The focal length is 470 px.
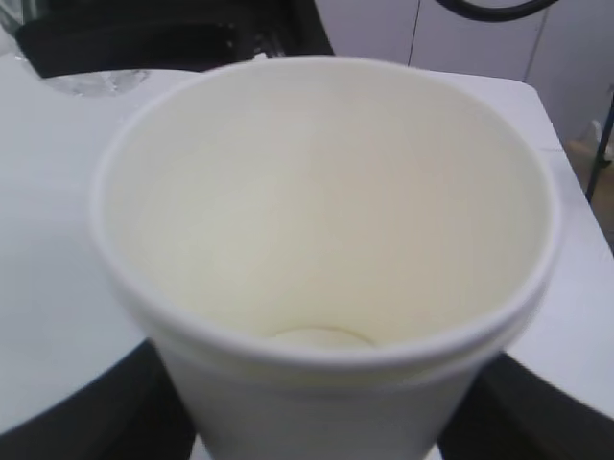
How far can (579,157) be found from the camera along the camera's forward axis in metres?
1.63

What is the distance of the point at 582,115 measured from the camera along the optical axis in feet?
4.98

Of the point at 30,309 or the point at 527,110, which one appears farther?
the point at 527,110

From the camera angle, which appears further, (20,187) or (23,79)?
(23,79)

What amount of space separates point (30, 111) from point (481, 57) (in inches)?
51.65

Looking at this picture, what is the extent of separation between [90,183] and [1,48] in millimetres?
318

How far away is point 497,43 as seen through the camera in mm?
1385

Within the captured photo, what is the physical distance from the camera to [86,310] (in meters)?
0.23

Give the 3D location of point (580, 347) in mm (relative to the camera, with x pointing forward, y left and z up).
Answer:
(230, -132, -64)

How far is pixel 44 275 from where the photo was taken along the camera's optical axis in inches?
9.80

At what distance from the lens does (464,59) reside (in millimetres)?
1421

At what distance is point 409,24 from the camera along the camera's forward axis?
1.36 m

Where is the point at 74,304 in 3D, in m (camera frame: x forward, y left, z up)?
(0.234, 0.114, -0.044)

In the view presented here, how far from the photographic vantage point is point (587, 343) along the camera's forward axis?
231 mm

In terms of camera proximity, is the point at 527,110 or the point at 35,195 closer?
the point at 35,195

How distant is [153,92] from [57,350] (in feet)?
1.02

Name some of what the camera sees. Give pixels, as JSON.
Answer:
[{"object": "paper cup", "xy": [317, 241]}]
